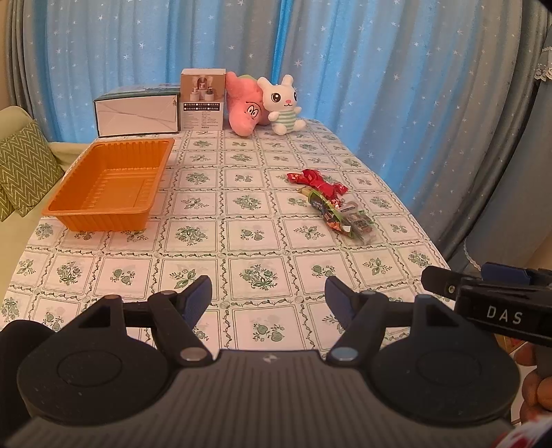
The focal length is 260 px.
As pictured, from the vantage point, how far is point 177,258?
14.56 inches

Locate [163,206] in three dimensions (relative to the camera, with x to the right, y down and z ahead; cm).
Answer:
(-20.0, -2.0, 45.7)

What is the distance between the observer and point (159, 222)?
0.424 m

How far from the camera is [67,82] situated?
2.893 feet

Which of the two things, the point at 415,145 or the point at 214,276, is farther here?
the point at 415,145

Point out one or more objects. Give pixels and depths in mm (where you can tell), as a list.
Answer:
- white bunny plush (281, 102): 712 mm
- empty orange tray (106, 186): 481 mm
- white box (136, 112): 645 mm
- green cushion (22, 169)
- small carton (203, 98): 685 mm
- pink plush (243, 107): 729 mm

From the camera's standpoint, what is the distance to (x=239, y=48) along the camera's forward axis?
0.819 m

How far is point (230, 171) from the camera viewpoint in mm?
577

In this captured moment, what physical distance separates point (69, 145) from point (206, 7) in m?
0.926

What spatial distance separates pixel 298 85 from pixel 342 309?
94.4 cm

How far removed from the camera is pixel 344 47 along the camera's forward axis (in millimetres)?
813

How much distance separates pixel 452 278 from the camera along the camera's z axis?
143 millimetres

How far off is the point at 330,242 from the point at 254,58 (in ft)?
2.397

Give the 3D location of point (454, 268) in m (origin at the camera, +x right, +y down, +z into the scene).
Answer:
(1.025, 0.280, 1.135)

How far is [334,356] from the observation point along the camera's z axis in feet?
0.193

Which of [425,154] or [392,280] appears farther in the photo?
[425,154]

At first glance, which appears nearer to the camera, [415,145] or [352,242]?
[352,242]

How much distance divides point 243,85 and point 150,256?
58.6 cm
